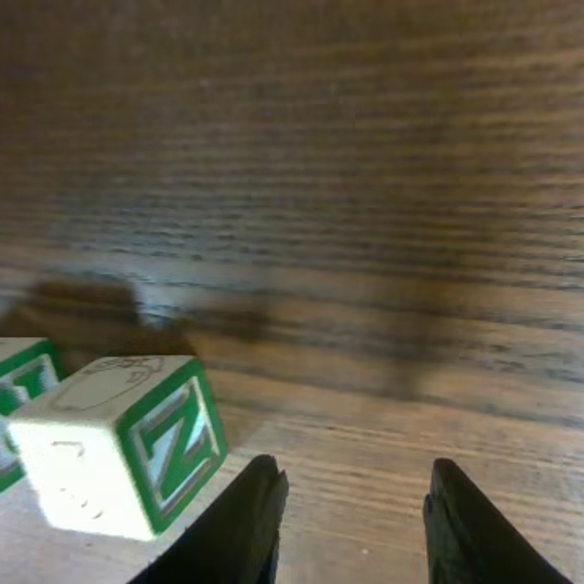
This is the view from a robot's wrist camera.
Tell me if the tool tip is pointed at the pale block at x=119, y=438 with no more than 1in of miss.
nope

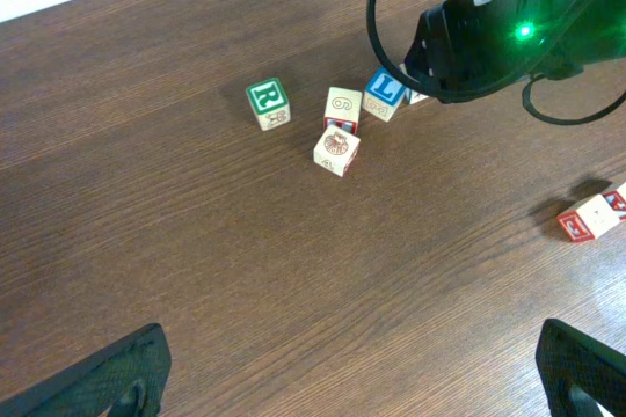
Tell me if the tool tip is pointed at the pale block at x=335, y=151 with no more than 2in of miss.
yep

